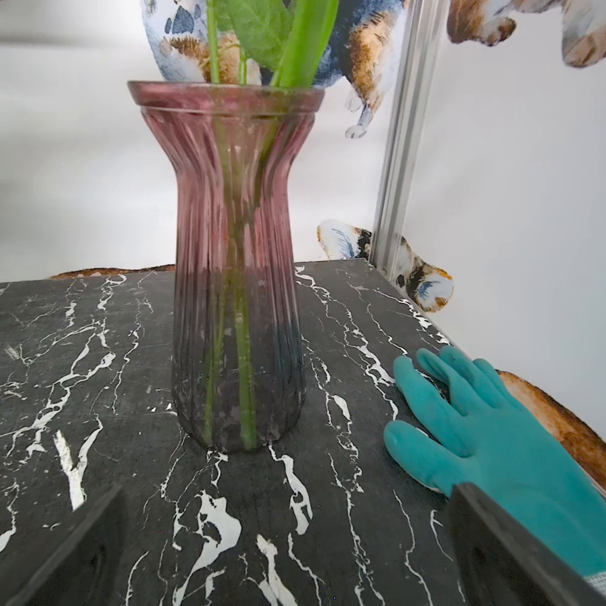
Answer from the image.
<question>In the gripper's frame, what is the left/right and up/down move toward the leaf at <251, 21>? Use a full sentence.</question>
<answer>To point right at the leaf at <251, 21>, I need to shift 3 centimeters to the left and 14 centimeters up.</answer>
<question>So how far away from us is the leaf at <251, 21> in this picture? Use a full sentence.</question>
<answer>The leaf at <251, 21> lies at roughly 19 centimeters from the camera.</answer>
